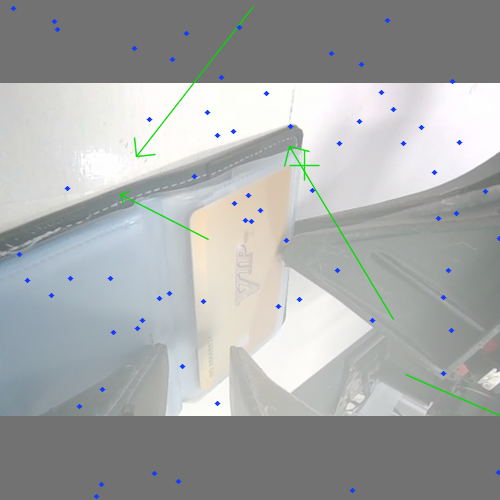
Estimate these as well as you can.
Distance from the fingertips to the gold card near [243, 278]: 3.6 cm.
